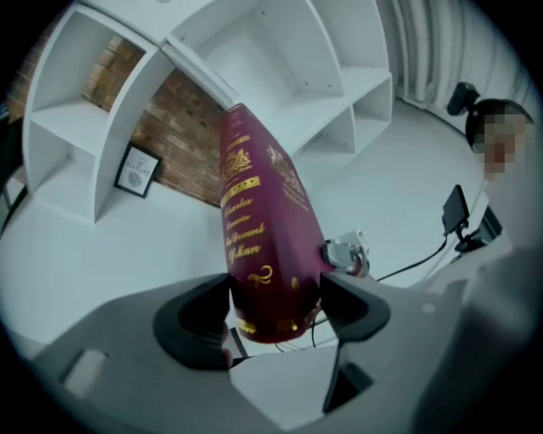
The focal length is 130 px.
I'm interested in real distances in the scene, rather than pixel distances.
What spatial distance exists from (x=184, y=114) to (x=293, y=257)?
0.632 m

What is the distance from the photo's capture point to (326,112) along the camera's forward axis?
0.332 metres

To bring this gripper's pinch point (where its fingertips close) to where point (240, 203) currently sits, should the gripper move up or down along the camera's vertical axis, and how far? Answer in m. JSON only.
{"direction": "up", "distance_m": 0.061}

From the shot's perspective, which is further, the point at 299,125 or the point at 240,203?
the point at 299,125

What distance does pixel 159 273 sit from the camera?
323 mm

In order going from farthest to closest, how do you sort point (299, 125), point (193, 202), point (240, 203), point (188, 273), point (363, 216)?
1. point (363, 216)
2. point (193, 202)
3. point (188, 273)
4. point (299, 125)
5. point (240, 203)

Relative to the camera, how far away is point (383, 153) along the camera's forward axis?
2.239 ft

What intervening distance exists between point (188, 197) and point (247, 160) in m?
0.615

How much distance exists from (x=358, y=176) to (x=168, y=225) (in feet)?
3.663

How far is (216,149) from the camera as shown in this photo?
21.84 inches

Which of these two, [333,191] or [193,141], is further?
[333,191]

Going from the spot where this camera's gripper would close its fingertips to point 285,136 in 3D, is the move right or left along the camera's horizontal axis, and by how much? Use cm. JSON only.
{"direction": "right", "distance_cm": 3.3}

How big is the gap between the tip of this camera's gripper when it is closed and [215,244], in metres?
0.628

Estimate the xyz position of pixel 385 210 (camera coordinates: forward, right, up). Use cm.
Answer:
(61.7, 66.7, 1.1)

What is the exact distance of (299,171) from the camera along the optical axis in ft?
2.175

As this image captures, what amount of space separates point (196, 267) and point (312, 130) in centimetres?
67.0

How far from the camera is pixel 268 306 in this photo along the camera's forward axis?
86 mm

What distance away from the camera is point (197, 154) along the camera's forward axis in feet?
1.721

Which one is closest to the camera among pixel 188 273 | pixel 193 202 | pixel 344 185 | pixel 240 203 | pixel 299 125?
pixel 240 203

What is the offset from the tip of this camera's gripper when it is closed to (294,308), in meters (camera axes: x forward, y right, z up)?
(-0.024, 0.009, -0.023)

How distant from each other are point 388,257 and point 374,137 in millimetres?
650

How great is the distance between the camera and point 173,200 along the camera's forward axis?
0.536 meters

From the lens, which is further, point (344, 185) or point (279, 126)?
point (344, 185)

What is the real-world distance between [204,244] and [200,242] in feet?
0.076

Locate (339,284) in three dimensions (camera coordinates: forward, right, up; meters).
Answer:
(0.079, 0.048, -0.052)

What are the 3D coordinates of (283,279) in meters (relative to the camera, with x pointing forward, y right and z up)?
(0.092, 0.008, -0.052)

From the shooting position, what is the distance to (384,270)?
0.545m
